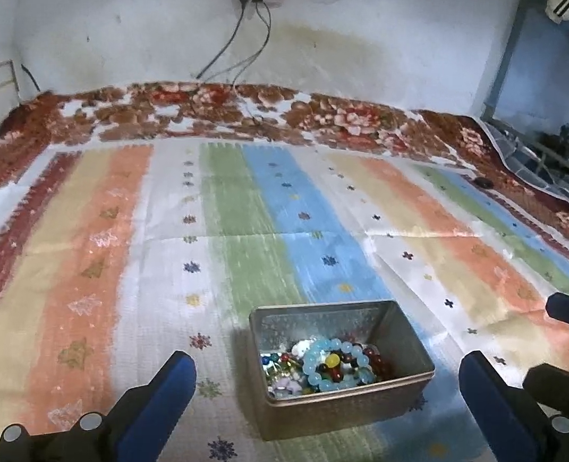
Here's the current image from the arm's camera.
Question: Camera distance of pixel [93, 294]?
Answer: Approx. 330 mm

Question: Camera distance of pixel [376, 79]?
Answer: Approx. 1245 mm

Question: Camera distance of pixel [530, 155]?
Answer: Approx. 1150 mm

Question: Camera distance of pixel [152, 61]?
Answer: Approx. 1042 mm

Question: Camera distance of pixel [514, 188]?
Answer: Approx. 1003 mm

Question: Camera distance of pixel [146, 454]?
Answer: Approx. 68 mm

